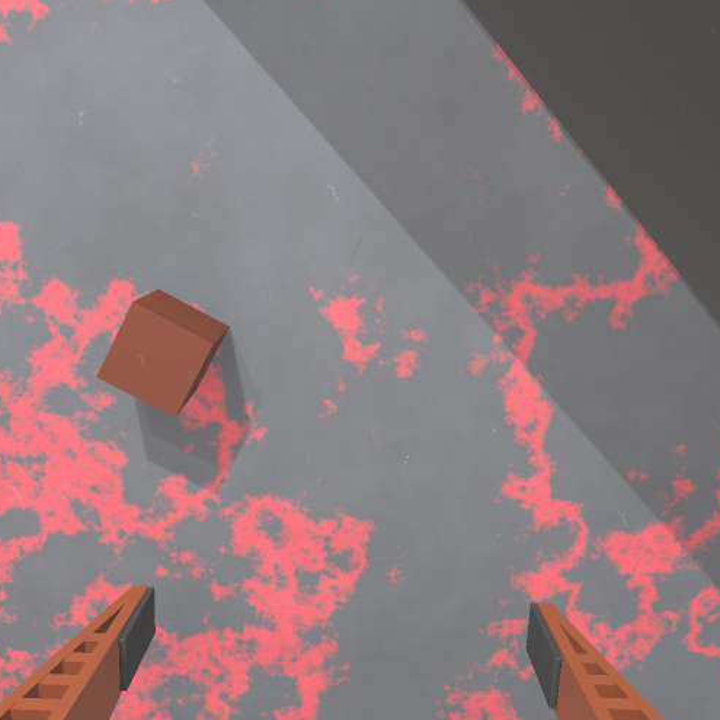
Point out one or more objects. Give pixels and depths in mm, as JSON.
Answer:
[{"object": "cube", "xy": [162, 351], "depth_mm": 235}]

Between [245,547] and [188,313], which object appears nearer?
[188,313]

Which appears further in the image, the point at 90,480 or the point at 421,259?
the point at 90,480

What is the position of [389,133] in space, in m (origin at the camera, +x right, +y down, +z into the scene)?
(0.011, -0.088, 0.248)

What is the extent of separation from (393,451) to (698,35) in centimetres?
23.6

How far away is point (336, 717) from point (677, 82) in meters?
0.367

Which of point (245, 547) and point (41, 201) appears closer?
point (41, 201)

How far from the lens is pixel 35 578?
29.4 cm

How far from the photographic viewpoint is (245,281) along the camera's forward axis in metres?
0.261

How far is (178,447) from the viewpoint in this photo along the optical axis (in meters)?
0.279

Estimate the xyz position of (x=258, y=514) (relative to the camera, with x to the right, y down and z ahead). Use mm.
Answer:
(-46, 69, 287)

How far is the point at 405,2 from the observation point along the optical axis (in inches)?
9.30

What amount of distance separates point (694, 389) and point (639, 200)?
0.283 metres

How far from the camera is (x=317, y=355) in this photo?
0.269 m

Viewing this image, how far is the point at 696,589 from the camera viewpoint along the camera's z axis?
0.983 feet

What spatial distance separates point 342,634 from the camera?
0.303m

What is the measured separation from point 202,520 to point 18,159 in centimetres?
16.8

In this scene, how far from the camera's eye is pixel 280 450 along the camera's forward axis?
280mm
